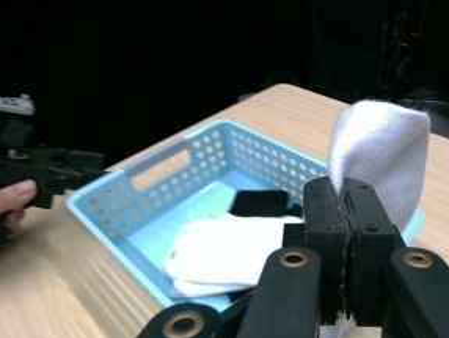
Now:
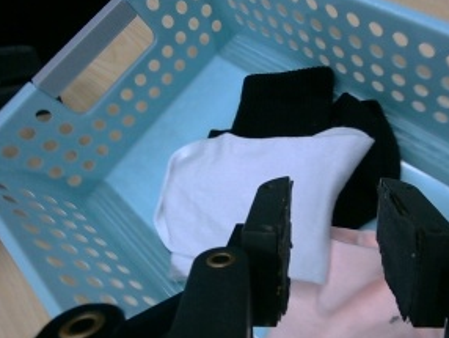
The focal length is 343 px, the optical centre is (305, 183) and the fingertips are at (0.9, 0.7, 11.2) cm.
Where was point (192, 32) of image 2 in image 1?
[209, 163]
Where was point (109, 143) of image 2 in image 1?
[141, 214]
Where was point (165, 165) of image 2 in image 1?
[175, 233]
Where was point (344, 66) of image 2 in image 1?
[295, 191]
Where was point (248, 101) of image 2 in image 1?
[238, 201]
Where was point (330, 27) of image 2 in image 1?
[291, 170]
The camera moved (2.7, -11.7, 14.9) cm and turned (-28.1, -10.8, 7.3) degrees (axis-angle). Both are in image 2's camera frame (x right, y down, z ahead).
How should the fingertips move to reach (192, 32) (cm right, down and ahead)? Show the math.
Match in image 1: (209, 163)
Lens distortion: small
Corrected for the turn = (209, 163) rotated by (28.1, 10.8, -7.3) degrees = (254, -11)
Disparity in x = 254 - 192 = 62 px
Pixels from centre = 254 - 305 = -51 px
Depth = (focal length * move right - pixels from centre * move ahead) / disparity = (343 * 2.7 - (-51) * 14.9) / 62 = (926.1 - (-759.9)) / 62 = 1686 / 62 = 27.2 cm
Right of the camera: about -9.1 cm
Down from the camera: about -12.2 cm
From the fingertips = (right, down, depth) - fingertips = (-9.1, -12.2, 27.2) - (0.9, 0.7, 11.2) = (-10.0, -12.9, 16.0) cm
If I closed now, would that point be between the fingertips? no
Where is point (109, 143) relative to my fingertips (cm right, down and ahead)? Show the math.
Match in image 1: (141, 214)
Lens distortion: small
Corrected for the turn = (141, 214) rotated by (28.1, 10.8, -7.3) degrees = (202, 59)
Disparity in x = 202 - 109 = 93 px
Pixels from centre = 202 - 305 = -103 px
Depth = (focal length * move right - pixels from centre * move ahead) / disparity = (343 * 2.7 - (-103) * 14.9) / 93 = (926.1 - (-1534.7)) / 93 = 2460.8 / 93 = 26.5 cm
Right of the camera: about -15.3 cm
Down from the camera: about -3.1 cm
From the fingertips = (right, down, depth) - fingertips = (-15.3, -3.1, 26.5) - (0.9, 0.7, 11.2) = (-16.2, -3.8, 15.3) cm
If I closed now, would that point be between the fingertips? no
